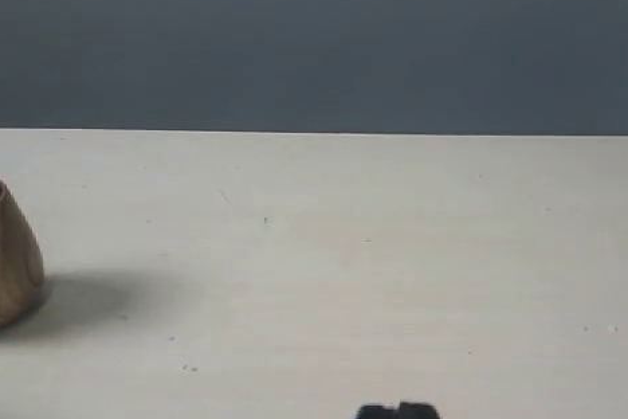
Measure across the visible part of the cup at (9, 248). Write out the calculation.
True size ≈ 7.6 cm
Opposite edges: (9, 192), (9, 321)
Size in pixels = 321 - 192 = 129 px
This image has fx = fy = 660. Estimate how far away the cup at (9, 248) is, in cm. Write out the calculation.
Distance from the camera = focal length * true size / size in pixels = 660 * 7.6 / 129 = 38.9 cm
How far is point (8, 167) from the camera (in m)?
0.587
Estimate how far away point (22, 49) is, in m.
0.765
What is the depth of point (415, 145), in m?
0.652
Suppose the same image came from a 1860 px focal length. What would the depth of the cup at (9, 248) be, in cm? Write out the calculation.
Distance from the camera = focal length * true size / size in pixels = 1860 * 7.6 / 129 = 109.6 cm
